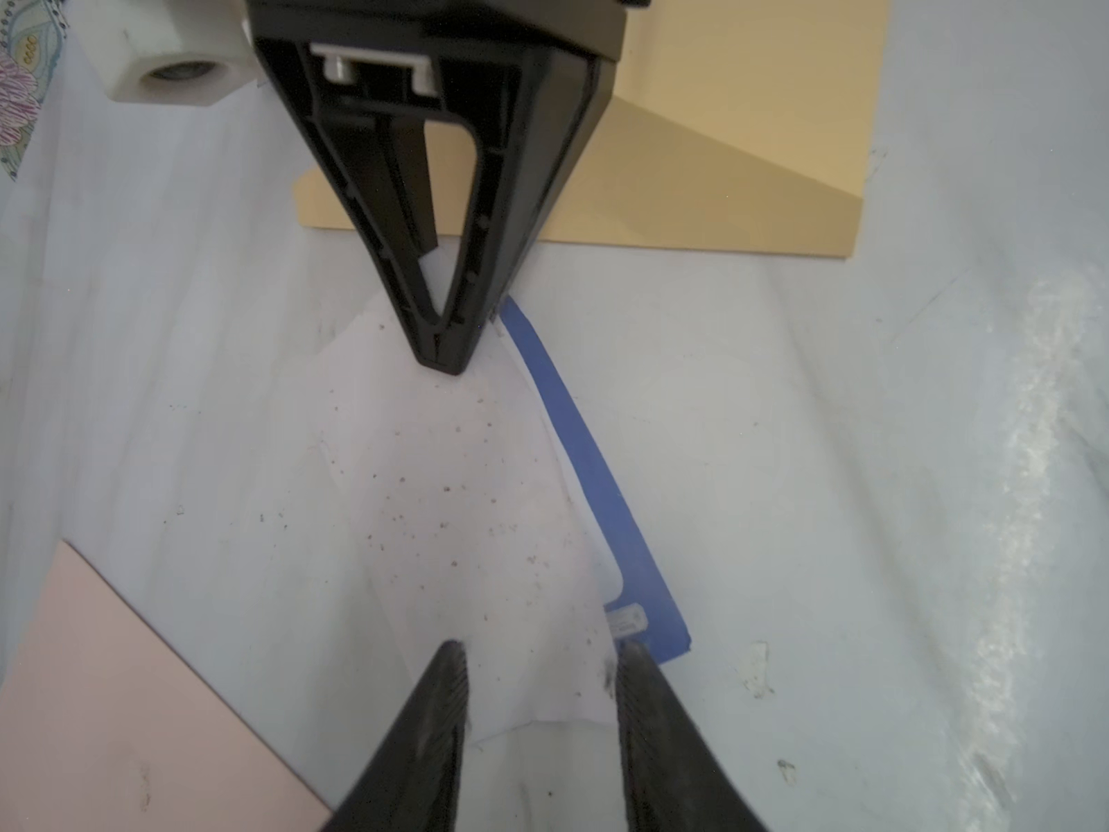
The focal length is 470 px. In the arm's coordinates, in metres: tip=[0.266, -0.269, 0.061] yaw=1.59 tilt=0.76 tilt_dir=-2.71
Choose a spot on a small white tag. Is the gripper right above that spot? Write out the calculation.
Small white tag: at (625, 619)
Going straight down, the gripper lands at: (604, 618)
Offset right in the image ≈ 0.006 m
Offset up in the image ≈ 0.001 m
Image right, in the arm's axes = (cos(yaw), sin(yaw)) = (cos(1.59), sin(1.59)) = (-0.019, 1.000)
Image up, in the arm's axes = (-sin(yaw), cos(yaw)) = (-1.000, -0.019)
Move = offset right × image right + offset up × image up = 0.006 × (-0.019, 1.000) + 0.001 × (-1.000, -0.019) = (-0.001, 0.006) m
Target = tip + move = (0.266, -0.269) + (-0.001, 0.006) = (0.265, -0.263) m
Distance to move = √((-0.001)² + 0.006²) = 0.006 m
Lined up (within 0.02 m)? 0.006 < 0.02, so yes
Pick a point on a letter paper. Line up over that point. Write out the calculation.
Letter paper: at (461, 489)
Going straight down, the gripper lands at: (604, 618)
Offset right in the image ≈ -0.051 m
Offset up in the image ≈ 0.037 m
Image right, in the arm's axes = (cos(yaw), sin(yaw)) = (cos(1.59), sin(1.59)) = (-0.019, 1.000)
Image up, in the arm's axes = (-sin(yaw), cos(yaw)) = (-1.000, -0.019)
Move = offset right × image right + offset up × image up = -0.051 × (-0.019, 1.000) + 0.037 × (-1.000, -0.019) = (-0.036, -0.052) m
Target = tip + move = (0.266, -0.269) + (-0.036, -0.052) = (0.230, -0.321) m
Distance to move = √((-0.036)² + (-0.052)²) = 0.063 m
Already lined up (within 0.02 m)? 0.063 ≥ 0.02, so no
